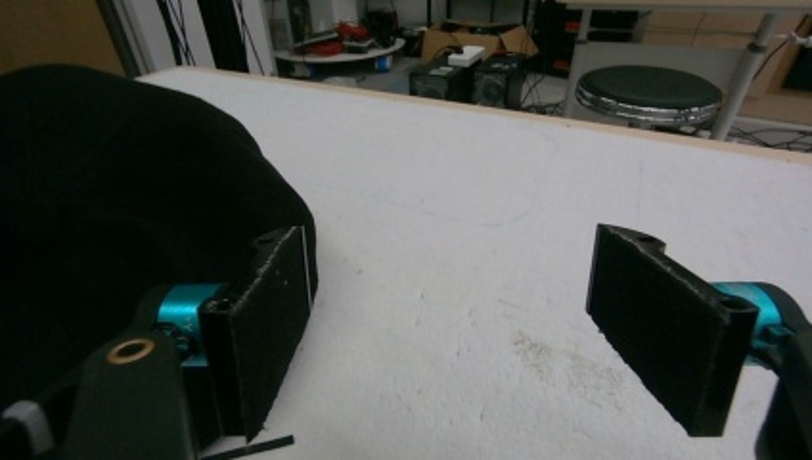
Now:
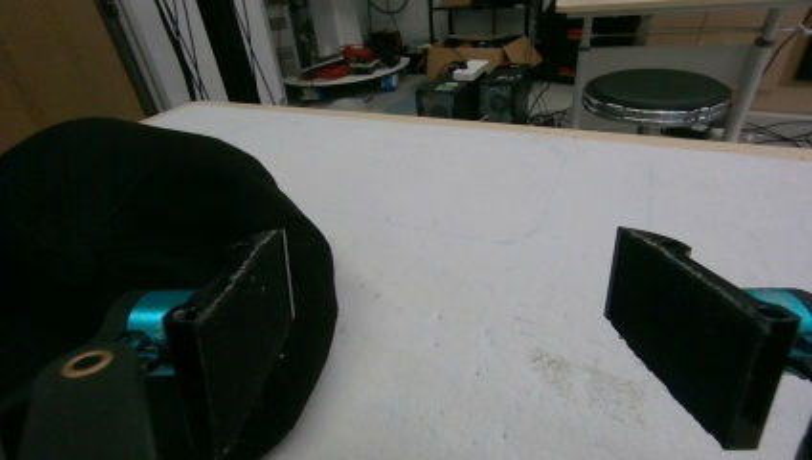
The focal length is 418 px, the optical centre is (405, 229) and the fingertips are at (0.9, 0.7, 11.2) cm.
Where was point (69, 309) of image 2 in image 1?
[30, 265]
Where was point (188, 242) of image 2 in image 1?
[163, 203]
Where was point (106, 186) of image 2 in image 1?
[74, 138]
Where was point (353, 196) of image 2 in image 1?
[340, 170]
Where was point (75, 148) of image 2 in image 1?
[41, 95]
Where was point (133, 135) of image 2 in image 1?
[107, 86]
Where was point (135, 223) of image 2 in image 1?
[105, 179]
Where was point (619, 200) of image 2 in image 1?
[608, 190]
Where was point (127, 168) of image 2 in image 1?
[99, 120]
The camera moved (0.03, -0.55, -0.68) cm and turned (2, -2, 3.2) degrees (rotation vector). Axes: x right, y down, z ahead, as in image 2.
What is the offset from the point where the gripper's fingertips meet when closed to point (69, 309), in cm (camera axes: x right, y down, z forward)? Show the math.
Match in image 1: (30, 265)
Lens distortion: small
Corrected for the turn = (30, 265) rotated by (-2, 2, -3.2) degrees = (57, 298)
Disparity in x = 57 − 69 = -12 px
Pixels from centre = 57 − 405 = -348 px
Depth = (focal length × move right − pixels from centre × move ahead) ÷ disparity = (418 × 0.03 − (-348) × (-0.68)) ÷ (-12) = (12.54 − 236.64) ÷ (-12) = -224.1 ÷ (-12) = 18.7 cm
Right of the camera ≈ -15.2 cm
Down from the camera ≈ 3.6 cm
From the fingertips = (right, down, depth) − fingertips = (-15.2, 3.6, 18.7) − (0.9, 0.7, 11.2) = (-16.1, 2.9, 7.5) cm
If I closed now, would that point be between the fingertips? no
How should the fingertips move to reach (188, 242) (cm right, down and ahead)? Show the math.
Match in image 1: (163, 203)
Lens distortion: small
Corrected for the turn = (163, 203) rotated by (-2, 2, -3.2) degrees = (182, 231)
Disparity in y = 231 − 242 = -11 px
Pixels from centre = 231 − 229 = 2 px
Depth = (focal length × move down − pixels from centre × move ahead) ÷ disparity = (418 × (-0.55) − 2 × (-0.68)) ÷ (-11) = (-229.9 − (-1.36)) ÷ (-11) = -228.54 ÷ (-11) = 20.8 cm
Right of the camera = (x − centre x) × depth ÷ focal length = (188 − 405) × 20.8 ÷ 418 = -10.8 cm
Down from the camera = (y − centre y) × depth ÷ focal length = (242 − 229) × 20.8 ÷ 418 = 0.6 cm
From the fingertips = (right, down, depth) − fingertips = (-10.8, 0.6, 20.8) − (0.9, 0.7, 11.2) = (-11.7, -0.1, 9.6) cm
If I closed now, would that point be between the fingertips? no
